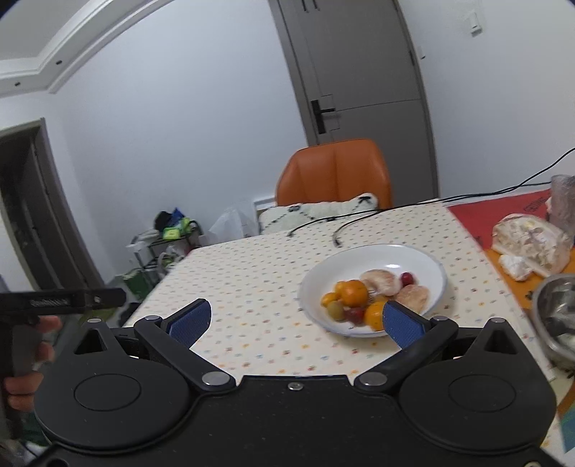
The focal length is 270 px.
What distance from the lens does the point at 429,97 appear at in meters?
1.453

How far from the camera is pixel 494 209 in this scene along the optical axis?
1.688ft

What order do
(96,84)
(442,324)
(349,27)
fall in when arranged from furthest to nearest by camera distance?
1. (96,84)
2. (349,27)
3. (442,324)

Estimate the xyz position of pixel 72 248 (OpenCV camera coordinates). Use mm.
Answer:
(-2352, 117, 2111)

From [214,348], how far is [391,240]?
387 millimetres

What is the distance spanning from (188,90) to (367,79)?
4.224 feet

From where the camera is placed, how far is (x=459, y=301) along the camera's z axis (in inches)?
12.47

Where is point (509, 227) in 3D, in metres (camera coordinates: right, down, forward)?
(0.355, -0.016, 0.342)

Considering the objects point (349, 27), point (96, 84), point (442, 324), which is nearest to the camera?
point (442, 324)

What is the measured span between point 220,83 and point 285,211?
1.265 m

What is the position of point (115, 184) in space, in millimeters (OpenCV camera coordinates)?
(-1656, -484, 2043)

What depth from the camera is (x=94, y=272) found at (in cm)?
222.5

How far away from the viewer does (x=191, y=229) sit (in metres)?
1.992

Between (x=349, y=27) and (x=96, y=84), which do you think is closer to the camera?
(x=349, y=27)

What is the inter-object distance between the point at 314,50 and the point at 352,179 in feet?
3.735

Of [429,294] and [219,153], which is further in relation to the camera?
[219,153]

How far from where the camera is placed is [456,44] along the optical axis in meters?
0.866

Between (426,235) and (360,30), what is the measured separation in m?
1.654

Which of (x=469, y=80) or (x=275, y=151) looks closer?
(x=469, y=80)

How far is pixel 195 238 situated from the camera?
6.665 feet

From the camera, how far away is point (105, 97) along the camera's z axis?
1692mm

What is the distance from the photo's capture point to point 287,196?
1.082 m

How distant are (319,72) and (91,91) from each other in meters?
2.062
